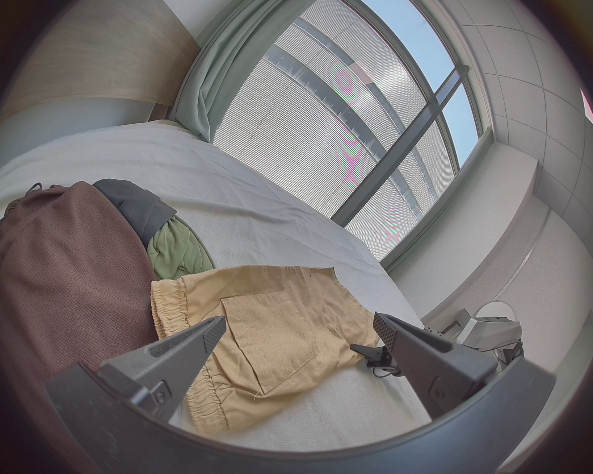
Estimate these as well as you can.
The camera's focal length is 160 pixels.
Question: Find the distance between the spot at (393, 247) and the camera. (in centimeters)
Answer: About 186.2 cm

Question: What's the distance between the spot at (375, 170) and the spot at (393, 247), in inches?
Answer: About 41.4 in

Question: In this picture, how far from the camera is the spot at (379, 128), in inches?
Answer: About 44.0 in

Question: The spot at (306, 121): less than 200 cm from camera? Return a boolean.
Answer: True

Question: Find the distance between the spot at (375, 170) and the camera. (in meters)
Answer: About 1.341 m

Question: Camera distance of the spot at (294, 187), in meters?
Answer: About 1.261 m

